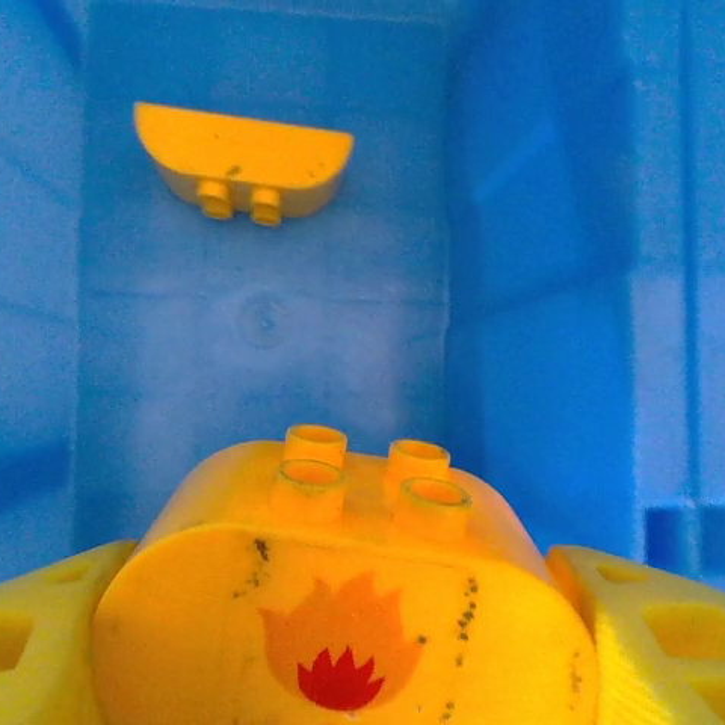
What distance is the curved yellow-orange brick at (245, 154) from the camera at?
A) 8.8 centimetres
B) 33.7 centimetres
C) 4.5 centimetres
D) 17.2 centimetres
D

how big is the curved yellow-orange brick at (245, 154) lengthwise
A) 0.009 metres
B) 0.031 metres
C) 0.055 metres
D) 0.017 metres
C

